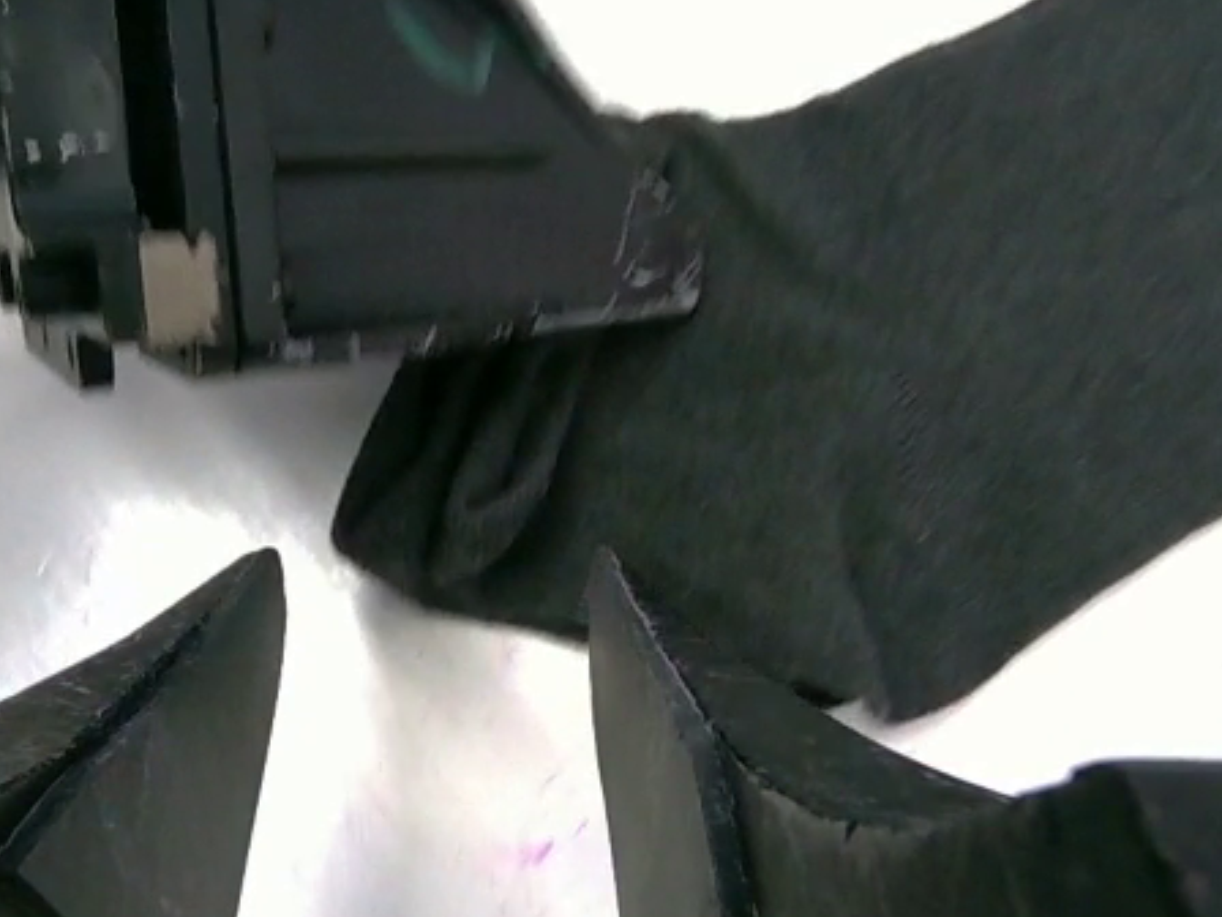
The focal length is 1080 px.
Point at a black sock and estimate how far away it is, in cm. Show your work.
Location: (1002, 339)
Edges: (793, 110), (1013, 654)
Size in pixels = sqrt((1013 - 793)^2 + (654 - 110)^2) = 587 px
Physical size: about 9.6 cm
Distance from the camera = focal length * physical size / size in pixels = 1080 * 9.6 / 587 = 17.7 cm
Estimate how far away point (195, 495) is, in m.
0.184
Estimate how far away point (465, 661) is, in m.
0.175
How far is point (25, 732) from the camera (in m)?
0.085
